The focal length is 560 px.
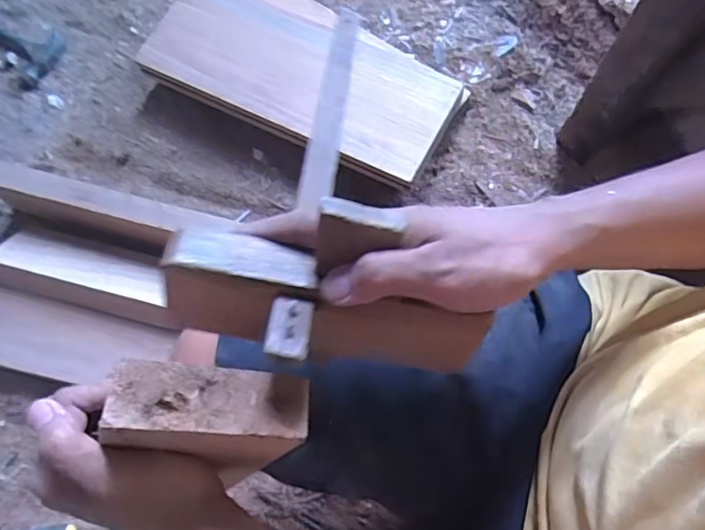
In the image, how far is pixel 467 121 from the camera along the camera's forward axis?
0.879m

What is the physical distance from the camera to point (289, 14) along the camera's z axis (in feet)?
2.910

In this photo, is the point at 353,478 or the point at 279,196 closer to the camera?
the point at 353,478

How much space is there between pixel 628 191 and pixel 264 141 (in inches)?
25.72

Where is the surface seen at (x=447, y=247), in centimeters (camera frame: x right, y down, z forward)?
(4.8, -0.8, 27.9)

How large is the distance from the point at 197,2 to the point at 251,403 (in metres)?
0.783

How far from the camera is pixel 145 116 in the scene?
3.030 feet

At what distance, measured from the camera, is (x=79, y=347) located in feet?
2.425

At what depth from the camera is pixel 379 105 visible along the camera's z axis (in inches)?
31.99

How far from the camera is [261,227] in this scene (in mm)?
317

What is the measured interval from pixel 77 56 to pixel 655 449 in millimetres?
1008

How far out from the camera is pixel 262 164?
2.845 ft

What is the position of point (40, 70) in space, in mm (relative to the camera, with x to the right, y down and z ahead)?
(-490, -305, 938)

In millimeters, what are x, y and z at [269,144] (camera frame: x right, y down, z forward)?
(-126, -183, 880)

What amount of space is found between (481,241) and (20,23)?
101.8cm

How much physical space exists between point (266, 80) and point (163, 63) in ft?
0.518

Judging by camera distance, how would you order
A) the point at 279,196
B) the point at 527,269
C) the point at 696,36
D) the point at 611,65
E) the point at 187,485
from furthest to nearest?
the point at 279,196
the point at 611,65
the point at 696,36
the point at 187,485
the point at 527,269

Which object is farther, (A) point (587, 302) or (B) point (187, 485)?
(A) point (587, 302)

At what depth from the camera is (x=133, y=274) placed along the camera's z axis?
0.750m

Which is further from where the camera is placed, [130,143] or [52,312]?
[130,143]

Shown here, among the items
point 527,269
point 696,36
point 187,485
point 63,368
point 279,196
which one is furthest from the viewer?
point 279,196

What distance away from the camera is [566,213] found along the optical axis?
0.301m

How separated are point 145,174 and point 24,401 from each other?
353 millimetres
